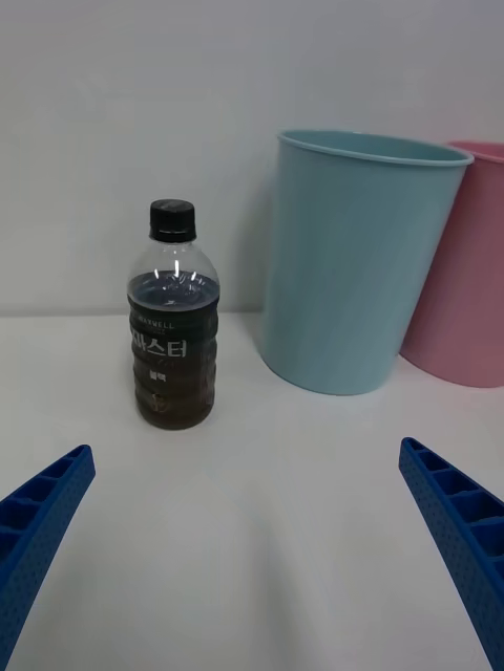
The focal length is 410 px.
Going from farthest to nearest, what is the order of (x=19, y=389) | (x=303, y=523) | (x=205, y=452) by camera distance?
(x=19, y=389) > (x=205, y=452) > (x=303, y=523)

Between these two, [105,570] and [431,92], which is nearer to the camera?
[105,570]

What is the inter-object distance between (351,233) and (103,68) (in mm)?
279

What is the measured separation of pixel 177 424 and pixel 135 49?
343 millimetres

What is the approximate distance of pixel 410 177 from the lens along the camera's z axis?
0.299 m

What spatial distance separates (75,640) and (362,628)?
15.2cm

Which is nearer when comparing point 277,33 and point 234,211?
point 277,33

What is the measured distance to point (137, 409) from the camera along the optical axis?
0.369 meters

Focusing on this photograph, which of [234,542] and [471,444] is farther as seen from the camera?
[471,444]

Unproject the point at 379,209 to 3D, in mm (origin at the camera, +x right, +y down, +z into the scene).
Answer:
(98, -98, 313)

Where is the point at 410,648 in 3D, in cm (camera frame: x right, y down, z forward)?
(8.5, 16.6, 21.8)

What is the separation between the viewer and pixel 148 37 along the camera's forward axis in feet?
1.224

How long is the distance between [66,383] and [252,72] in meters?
0.351

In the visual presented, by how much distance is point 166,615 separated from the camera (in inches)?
8.69

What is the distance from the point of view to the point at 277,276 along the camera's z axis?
39.2cm

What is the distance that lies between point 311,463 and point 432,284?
233 millimetres

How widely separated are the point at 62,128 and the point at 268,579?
1.409 feet

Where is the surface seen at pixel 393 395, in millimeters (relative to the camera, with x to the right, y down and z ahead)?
(147, 60, 423)

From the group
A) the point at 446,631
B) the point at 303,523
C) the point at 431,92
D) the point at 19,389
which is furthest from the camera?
the point at 431,92

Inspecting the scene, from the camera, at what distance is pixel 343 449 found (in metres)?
0.346

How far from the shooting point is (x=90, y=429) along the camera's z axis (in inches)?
13.42

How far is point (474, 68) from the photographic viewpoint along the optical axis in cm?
42.5

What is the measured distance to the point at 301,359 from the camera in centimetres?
40.2
